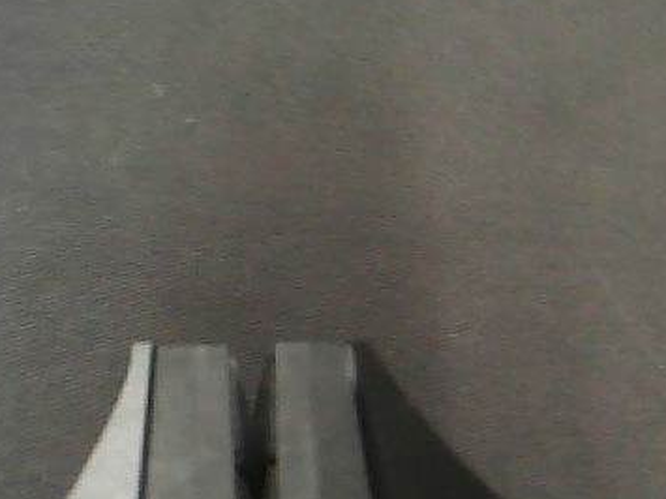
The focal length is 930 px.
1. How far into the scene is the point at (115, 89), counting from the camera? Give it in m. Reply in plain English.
Roughly 0.341 metres.
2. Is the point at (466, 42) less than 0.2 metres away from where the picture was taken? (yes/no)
no
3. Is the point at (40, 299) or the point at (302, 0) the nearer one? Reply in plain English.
The point at (40, 299) is closer to the camera.
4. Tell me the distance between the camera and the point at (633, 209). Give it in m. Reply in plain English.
Roughly 0.344 metres.
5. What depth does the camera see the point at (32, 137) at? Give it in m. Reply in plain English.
0.330 metres from the camera.
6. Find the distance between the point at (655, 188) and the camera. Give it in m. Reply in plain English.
Approximately 0.347 metres.
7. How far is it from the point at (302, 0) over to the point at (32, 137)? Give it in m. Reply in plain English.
roughly 0.119 metres
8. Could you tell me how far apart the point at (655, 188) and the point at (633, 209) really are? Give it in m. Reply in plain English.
My estimate is 0.013 metres.
